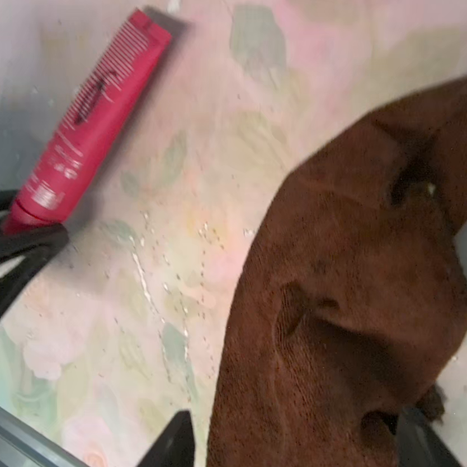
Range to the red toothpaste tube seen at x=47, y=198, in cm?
22.9
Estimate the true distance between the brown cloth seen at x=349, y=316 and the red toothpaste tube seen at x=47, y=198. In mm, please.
190
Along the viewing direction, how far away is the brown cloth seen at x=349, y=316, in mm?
163
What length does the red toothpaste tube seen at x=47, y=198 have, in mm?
138
